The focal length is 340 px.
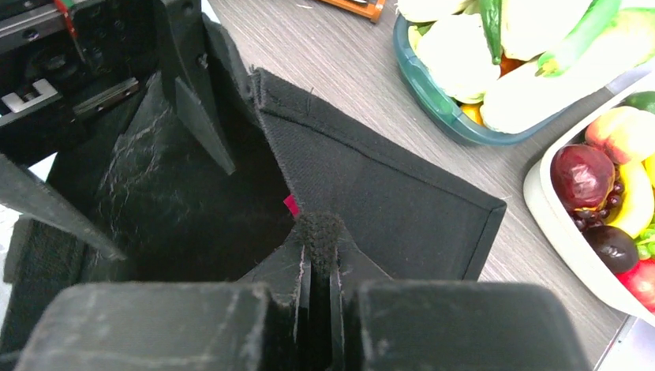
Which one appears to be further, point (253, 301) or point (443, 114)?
point (443, 114)

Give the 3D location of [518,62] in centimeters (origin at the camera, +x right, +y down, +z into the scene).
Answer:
(24.9, -16.0, 43.8)

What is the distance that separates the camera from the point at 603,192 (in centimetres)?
41.8

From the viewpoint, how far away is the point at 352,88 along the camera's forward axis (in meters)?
0.521

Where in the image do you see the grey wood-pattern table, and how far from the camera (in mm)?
(349, 89), 519 mm

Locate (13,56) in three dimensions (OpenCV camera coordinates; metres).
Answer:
(-0.144, -0.059, 0.156)

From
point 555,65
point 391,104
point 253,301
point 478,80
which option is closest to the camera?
point 253,301

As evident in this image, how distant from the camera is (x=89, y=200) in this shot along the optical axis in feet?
0.862

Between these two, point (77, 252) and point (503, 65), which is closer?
point (77, 252)

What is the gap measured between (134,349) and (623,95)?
65.9 centimetres

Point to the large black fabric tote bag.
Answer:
(388,192)

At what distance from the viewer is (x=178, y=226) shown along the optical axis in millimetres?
306

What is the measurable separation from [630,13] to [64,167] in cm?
65.6

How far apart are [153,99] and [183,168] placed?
6.2cm

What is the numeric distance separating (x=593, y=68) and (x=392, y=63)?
26.4 centimetres

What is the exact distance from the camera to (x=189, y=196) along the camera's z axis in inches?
12.18

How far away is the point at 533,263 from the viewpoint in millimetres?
485

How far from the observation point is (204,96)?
21.3 cm

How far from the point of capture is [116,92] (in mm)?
215
